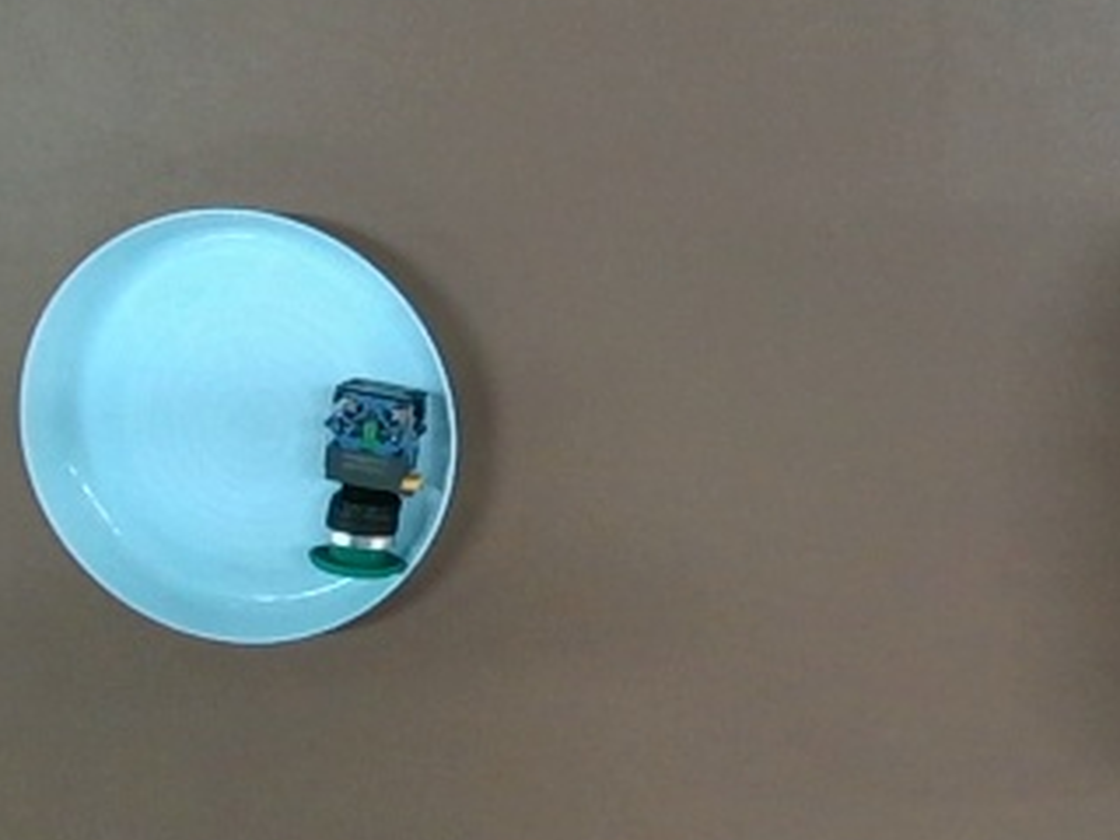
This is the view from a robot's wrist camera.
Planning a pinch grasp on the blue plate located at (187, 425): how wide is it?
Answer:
0.186 m
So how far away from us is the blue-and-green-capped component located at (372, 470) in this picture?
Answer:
0.550 m
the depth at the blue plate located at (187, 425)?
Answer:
0.577 m
